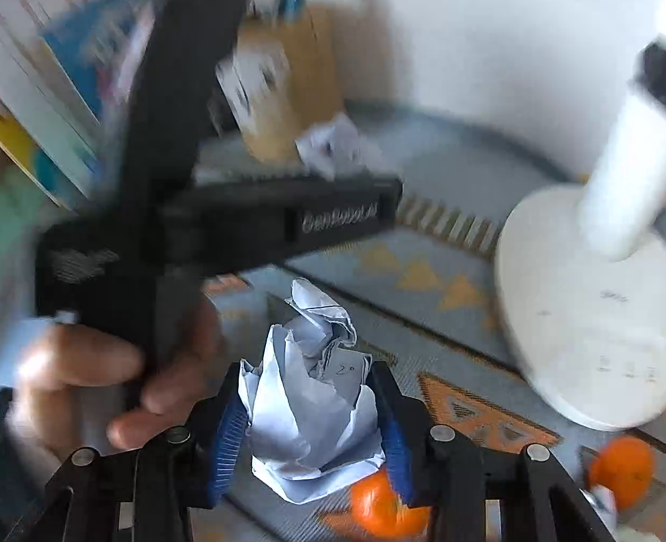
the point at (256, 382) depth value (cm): 9.0
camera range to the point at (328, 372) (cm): 9.8
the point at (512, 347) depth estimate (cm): 14.6
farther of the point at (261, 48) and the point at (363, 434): point at (261, 48)
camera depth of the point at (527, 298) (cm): 15.2
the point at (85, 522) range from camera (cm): 3.5
